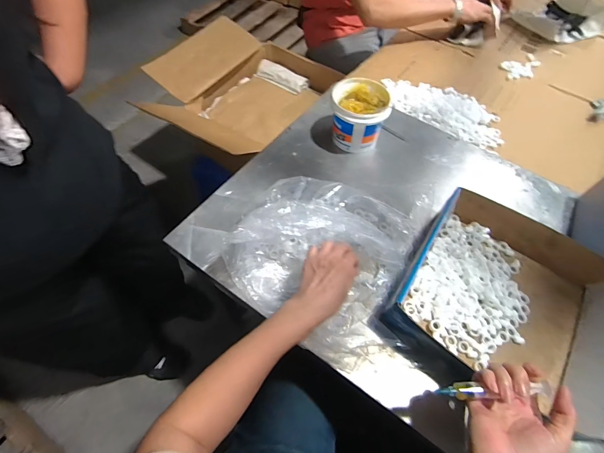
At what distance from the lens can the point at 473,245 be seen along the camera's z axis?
62.7cm

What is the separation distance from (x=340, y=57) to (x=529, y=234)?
3.201ft

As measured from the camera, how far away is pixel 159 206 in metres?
1.96

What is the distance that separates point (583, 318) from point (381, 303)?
14.47 inches

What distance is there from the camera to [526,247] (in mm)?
620

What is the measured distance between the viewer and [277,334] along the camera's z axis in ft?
1.43

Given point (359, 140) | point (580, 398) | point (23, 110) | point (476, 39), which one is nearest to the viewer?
point (23, 110)

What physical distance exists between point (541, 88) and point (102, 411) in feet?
6.03

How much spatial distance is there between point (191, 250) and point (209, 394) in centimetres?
27.6

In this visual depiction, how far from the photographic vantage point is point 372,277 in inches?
23.09

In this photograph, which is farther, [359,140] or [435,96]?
[435,96]

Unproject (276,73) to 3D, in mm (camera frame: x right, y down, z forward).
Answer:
(-101, -615, 1316)

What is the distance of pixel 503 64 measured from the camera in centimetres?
104.3

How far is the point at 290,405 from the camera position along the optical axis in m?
0.61

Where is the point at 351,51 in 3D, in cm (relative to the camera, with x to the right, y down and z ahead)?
(18.9, -65.9, 122.1)

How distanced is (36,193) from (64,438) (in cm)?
114.9

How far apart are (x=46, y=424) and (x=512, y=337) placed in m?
1.41

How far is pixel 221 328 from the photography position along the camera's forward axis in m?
1.30

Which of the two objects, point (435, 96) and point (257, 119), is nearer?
point (435, 96)

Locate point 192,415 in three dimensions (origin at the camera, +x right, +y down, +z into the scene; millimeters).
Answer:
(-123, 212, 382)

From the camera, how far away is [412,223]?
2.036ft

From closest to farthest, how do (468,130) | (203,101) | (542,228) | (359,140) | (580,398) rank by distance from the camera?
(580,398), (542,228), (359,140), (468,130), (203,101)

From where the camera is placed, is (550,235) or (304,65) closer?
(550,235)
